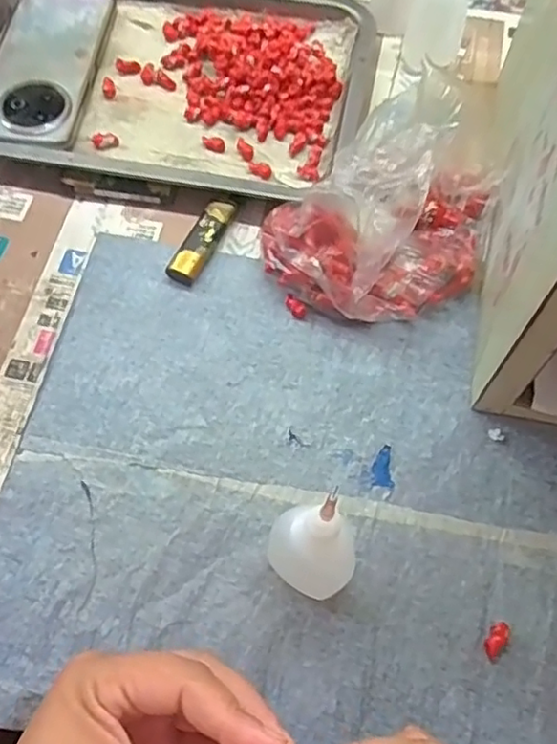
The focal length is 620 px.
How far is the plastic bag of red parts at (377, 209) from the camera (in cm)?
37.1
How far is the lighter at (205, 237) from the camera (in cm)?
41.3
